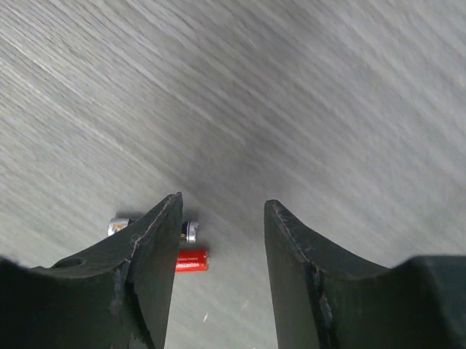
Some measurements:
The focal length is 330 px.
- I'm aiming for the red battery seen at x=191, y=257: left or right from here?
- It's left for the red battery seen at x=191, y=257.
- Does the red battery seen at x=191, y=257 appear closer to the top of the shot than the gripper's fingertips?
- No.
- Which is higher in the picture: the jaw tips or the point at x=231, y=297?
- In the picture, the jaw tips appear higher than the point at x=231, y=297.
